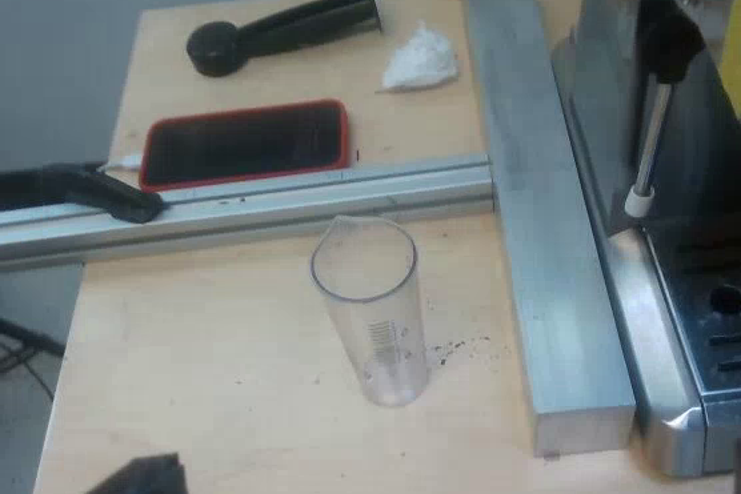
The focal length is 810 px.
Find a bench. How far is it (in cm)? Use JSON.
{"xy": [267, 420], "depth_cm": 47.3}
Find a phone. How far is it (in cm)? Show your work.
Pixel: (247, 143)
Edges: (141, 157), (349, 131)
Apparent size = √((349 − 141)² + (157 − 131)²) = 210 px
Physical size ≈ 15.2 cm
Distance from the camera = focal length × physical size / apparent size = 810 × 15.2 / 210 = 58.6 cm
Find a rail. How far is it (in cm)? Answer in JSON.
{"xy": [267, 204], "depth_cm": 53.8}
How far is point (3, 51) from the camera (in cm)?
137.7
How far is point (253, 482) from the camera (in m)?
0.450
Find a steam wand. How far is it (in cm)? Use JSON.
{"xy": [649, 127], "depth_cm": 38.8}
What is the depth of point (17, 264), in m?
0.558
